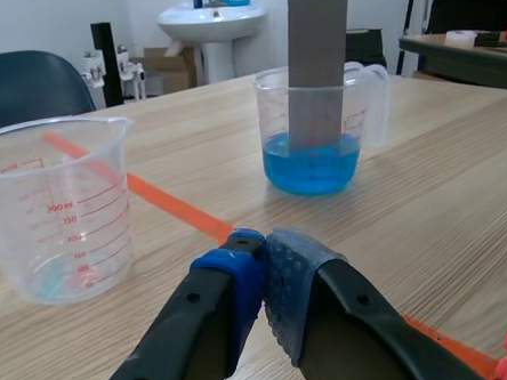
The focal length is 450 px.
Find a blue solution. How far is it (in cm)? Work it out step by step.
Position in the image: (321, 169)
Edge pixels: (264, 163), (356, 164)
Apparent size = √((356 - 264)² + (164 - 163)²) = 92 px
Real size ≈ 7.3 cm
Distance from the camera = focal length · real size / apparent size = 450 · 7.3 / 92 = 35.7 cm
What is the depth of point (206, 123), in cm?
56.3
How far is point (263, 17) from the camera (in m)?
2.371
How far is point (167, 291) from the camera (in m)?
0.263
